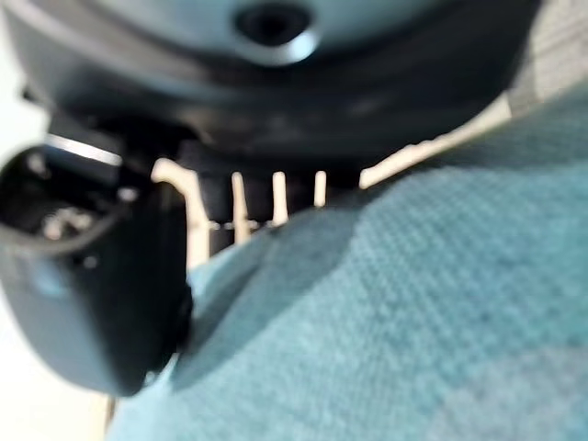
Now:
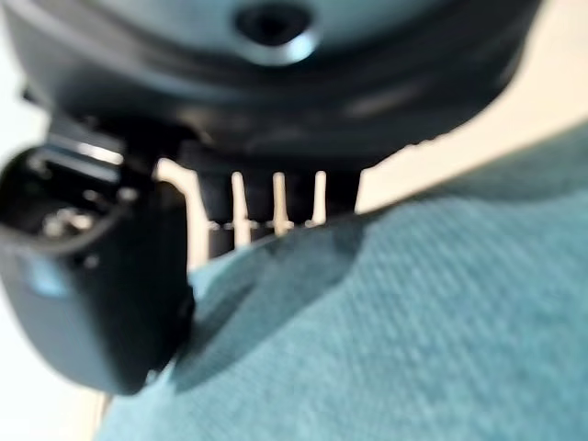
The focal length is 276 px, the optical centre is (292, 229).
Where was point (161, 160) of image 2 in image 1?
on the gripper
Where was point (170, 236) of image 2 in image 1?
on the gripper
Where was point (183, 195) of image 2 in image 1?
on the gripper
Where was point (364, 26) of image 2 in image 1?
on the gripper
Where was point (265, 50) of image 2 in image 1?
on the gripper
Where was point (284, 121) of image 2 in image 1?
on the gripper
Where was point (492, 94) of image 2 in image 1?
on the gripper
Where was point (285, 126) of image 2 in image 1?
on the gripper
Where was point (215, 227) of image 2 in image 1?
on the gripper
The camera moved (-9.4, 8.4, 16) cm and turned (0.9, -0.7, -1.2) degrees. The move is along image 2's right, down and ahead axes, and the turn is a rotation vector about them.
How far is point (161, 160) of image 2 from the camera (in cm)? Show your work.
In image 1: it moves with the camera, so can't triangulate
Depth by eye ≈ 7.0 cm
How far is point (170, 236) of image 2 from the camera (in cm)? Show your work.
In image 1: it moves with the camera, so can't triangulate
Depth by eye ≈ 7.2 cm
